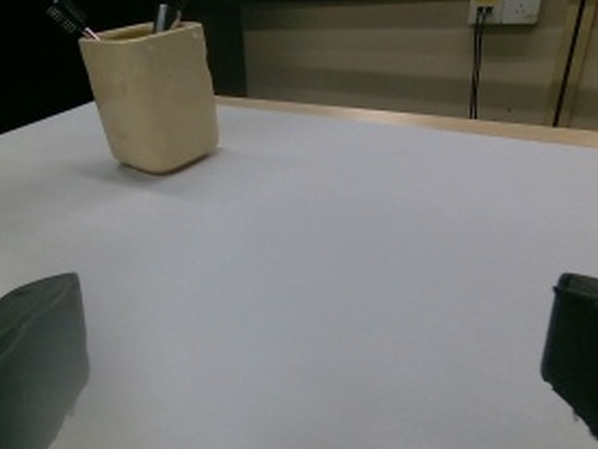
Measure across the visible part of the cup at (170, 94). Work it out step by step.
Real size ≈ 9.7 cm
Opposite edges: (98, 108), (211, 87)
Apparent size = √((211 − 98)² + (108 − 87)²) = 115 px
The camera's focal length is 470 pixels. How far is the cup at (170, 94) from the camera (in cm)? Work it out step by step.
Depth = focal length × real size / apparent size = 470 × 9.7 / 115 = 39.6 cm
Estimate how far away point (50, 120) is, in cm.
60.8
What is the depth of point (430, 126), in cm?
48.9
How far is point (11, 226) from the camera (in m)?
0.353
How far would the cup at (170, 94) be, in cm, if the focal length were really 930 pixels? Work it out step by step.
Depth = focal length × real size / apparent size = 930 × 9.7 / 115 = 78.4 cm
